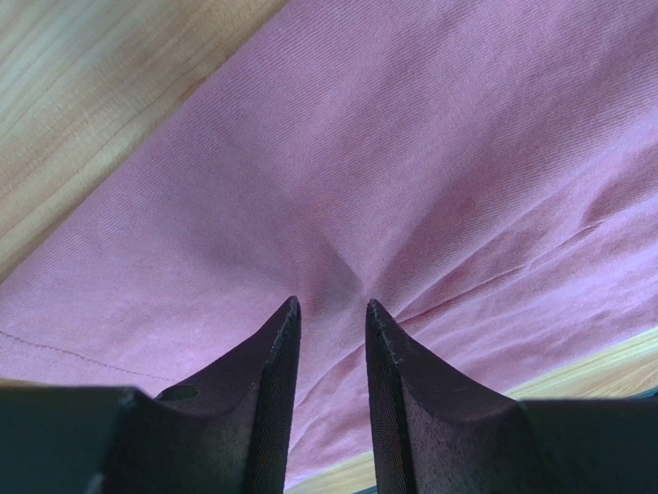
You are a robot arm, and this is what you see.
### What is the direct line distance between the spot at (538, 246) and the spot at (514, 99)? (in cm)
It comes to 5.8 cm.

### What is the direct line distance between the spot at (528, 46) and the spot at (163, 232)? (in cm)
It comes to 11.9 cm.

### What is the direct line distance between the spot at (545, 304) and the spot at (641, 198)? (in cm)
It comes to 5.7 cm.

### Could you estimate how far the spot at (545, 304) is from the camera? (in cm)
Approximately 18.5 cm.

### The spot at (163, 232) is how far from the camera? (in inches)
5.6 in.

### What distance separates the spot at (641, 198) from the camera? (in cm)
Somewhere near 14.7 cm.

